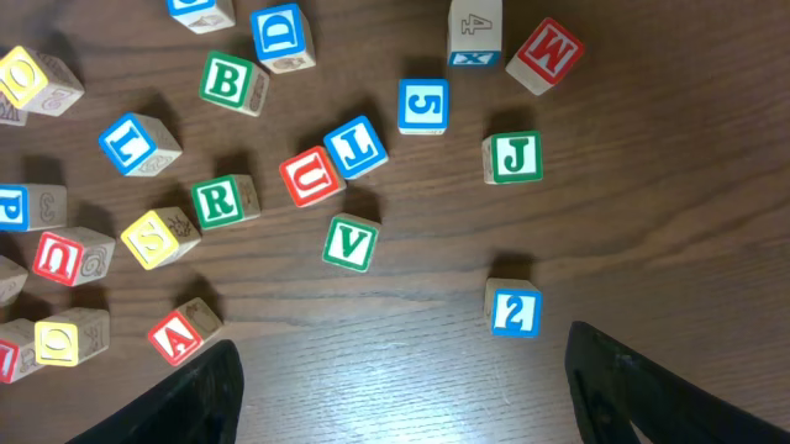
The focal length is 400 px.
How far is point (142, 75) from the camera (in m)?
0.28
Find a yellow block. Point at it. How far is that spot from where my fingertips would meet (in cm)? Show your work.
Where the fingertips would meet: pixel (390, 367), depth ≈ 9.5 cm
Yellow block: pixel (149, 239), depth ≈ 26.0 cm
Ahead = object depth − fingertip depth = 26.0 − 9.5 = 16.5 cm
Right of the fingertips ≈ -15.7 cm
Down from the fingertips ≈ -2.2 cm
Distance = √(ahead² + right² + down²) = √(16.5² + (-15.7)² + (-2.2)²) = 22.9 cm
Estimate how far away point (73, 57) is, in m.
0.28
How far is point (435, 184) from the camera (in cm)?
27.7
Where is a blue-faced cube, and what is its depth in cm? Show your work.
Pixel: (424, 94)
Opposite edges: (424, 79), (424, 133)
Size in the image = 133 − 79 = 54 px
True size ≈ 3.2 cm
Depth = focal length × true size / size in the image = 400 × 3.2 / 54 = 23.7 cm
